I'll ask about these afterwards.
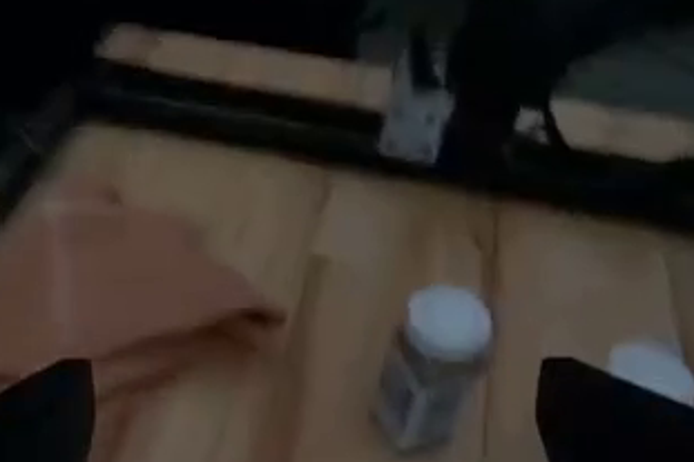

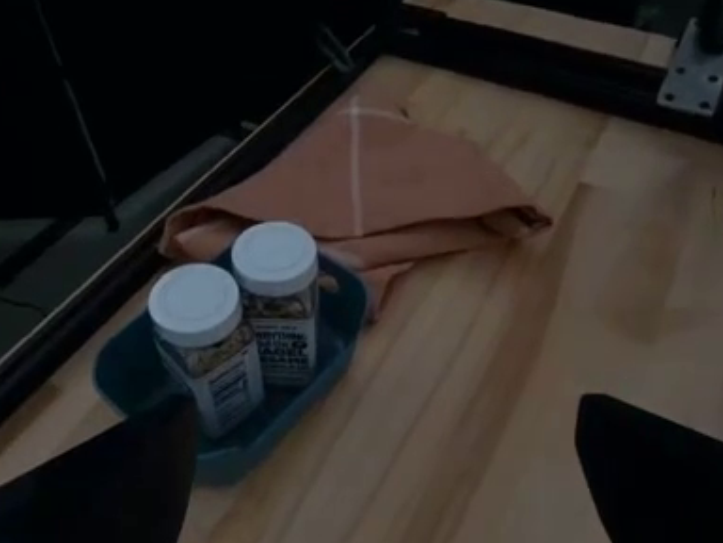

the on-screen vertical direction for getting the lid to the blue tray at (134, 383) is down
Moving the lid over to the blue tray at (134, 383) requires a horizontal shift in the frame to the left.
